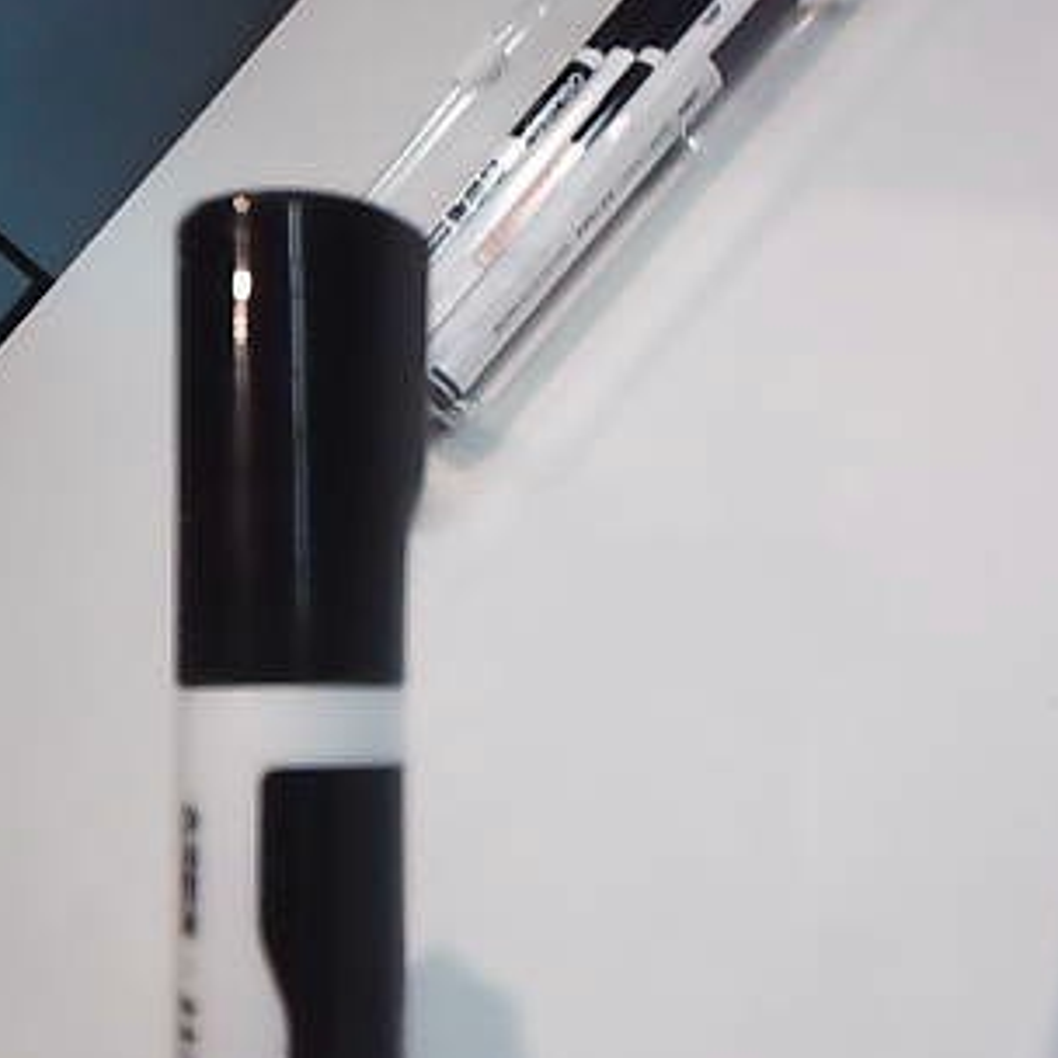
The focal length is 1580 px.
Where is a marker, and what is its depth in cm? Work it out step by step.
Position in the image: (301, 283)
Edges: (184, 815), (399, 816)
Span in pixels = √((399 - 184)² + (816 - 815)²) = 215 px
Physical span ≈ 1.4 cm
Distance = focal length · physical span / span in pixels = 1580 · 1.4 / 215 = 10.3 cm
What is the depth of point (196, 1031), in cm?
10.1
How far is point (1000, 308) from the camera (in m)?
0.293
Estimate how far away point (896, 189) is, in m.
0.338
